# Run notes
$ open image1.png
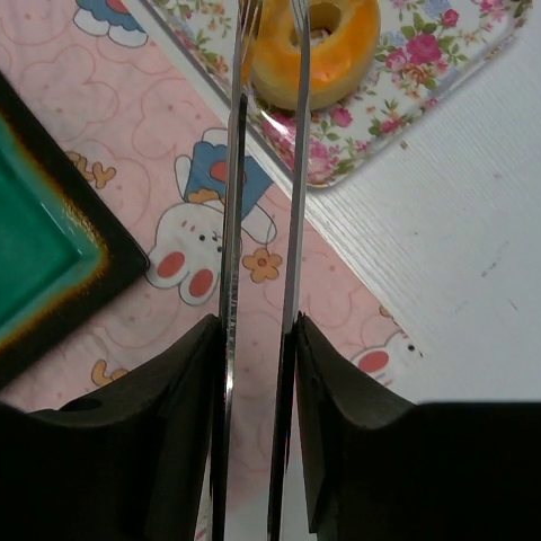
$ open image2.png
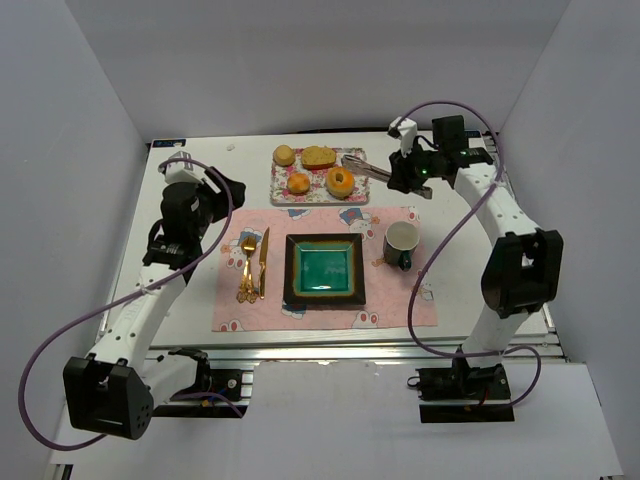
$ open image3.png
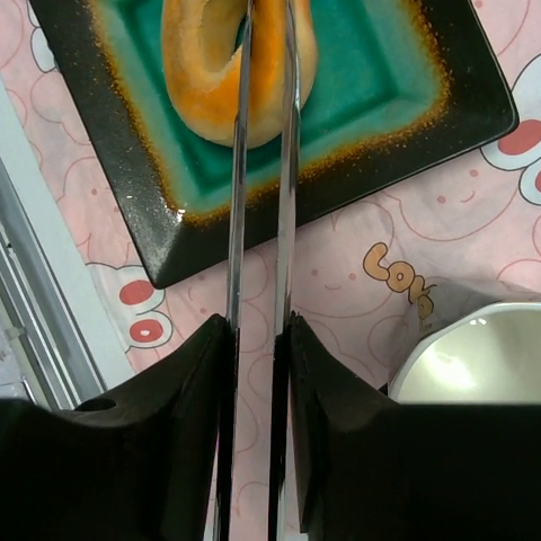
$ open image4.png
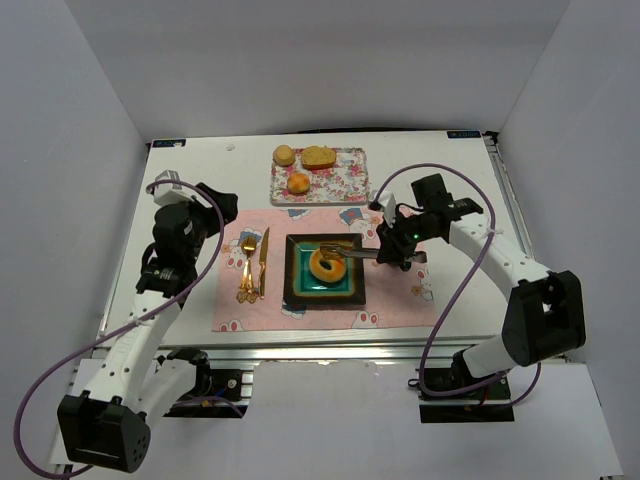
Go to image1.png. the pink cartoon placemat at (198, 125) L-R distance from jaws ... Left: 0.053 meters.
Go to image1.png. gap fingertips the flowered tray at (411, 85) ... 0.259 meters.
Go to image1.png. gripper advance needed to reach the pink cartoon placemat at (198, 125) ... 0.213 meters.
